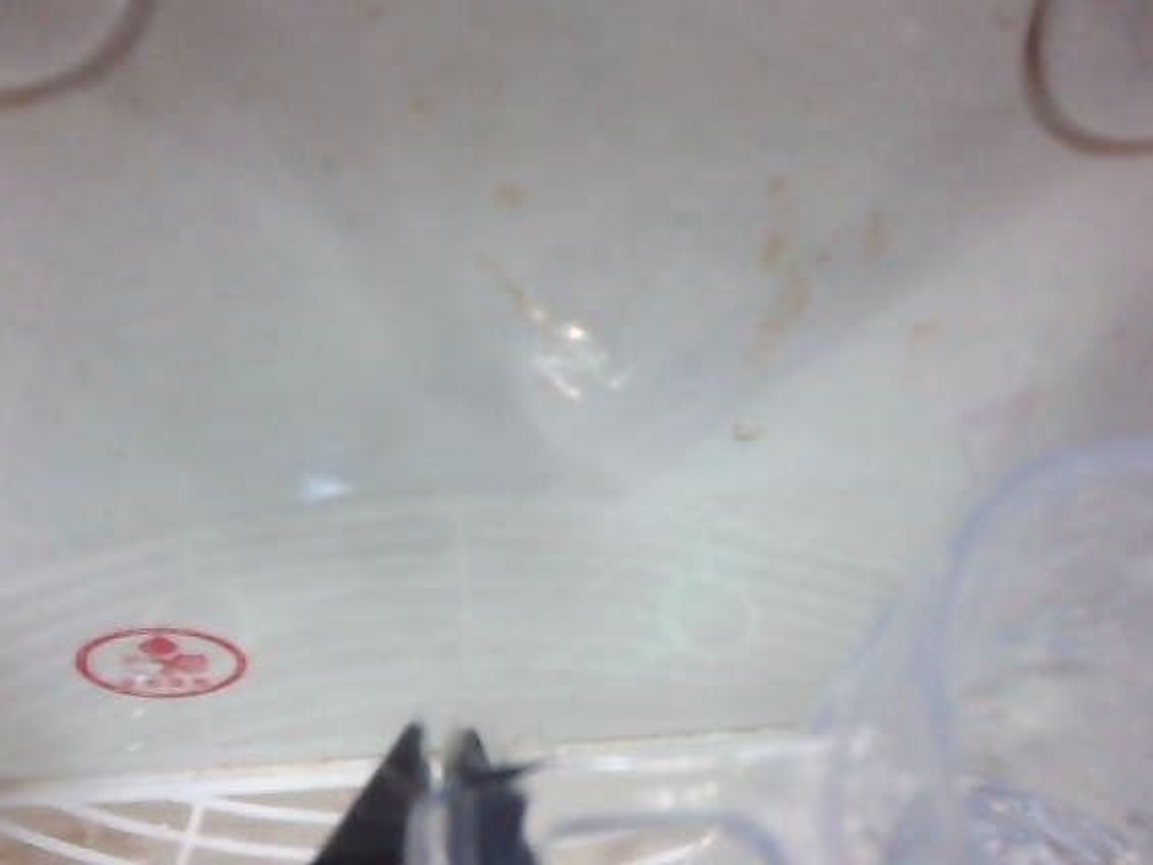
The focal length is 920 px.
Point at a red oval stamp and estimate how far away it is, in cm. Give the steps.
Pixel: (145, 662)
Endpoints: (76, 662), (245, 662)
Span in the image = 245 − 76 = 169 px
Physical span ≈ 2.7 cm
Distance from the camera = focal length × physical span / span in the image = 920 × 2.7 / 169 = 14.7 cm
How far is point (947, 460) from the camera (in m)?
0.128
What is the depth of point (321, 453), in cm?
11.5
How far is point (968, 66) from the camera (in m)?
0.082
